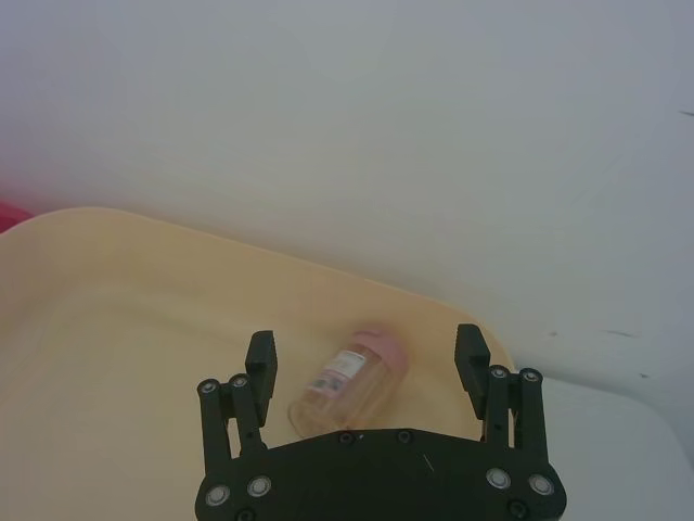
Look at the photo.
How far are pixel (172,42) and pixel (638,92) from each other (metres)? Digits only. 0.263
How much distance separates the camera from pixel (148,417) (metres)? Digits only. 0.278
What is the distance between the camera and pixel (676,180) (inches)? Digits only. 9.3
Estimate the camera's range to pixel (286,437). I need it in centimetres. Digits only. 28.1
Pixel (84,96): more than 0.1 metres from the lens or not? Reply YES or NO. YES
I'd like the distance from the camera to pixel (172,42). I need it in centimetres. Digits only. 25.8
